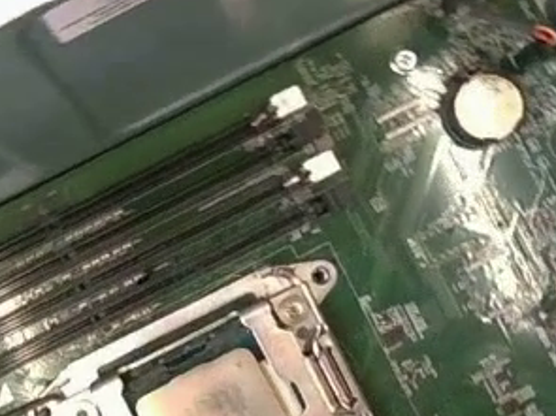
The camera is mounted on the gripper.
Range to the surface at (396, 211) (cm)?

Roughly 23.3 cm

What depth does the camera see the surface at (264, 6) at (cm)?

Roughly 17.1 cm

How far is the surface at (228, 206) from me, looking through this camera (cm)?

Roughly 22.4 cm

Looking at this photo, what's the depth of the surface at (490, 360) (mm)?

Roughly 234 mm

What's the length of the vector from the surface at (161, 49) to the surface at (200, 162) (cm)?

Roughly 6.9 cm

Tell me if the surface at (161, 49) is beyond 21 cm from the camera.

No

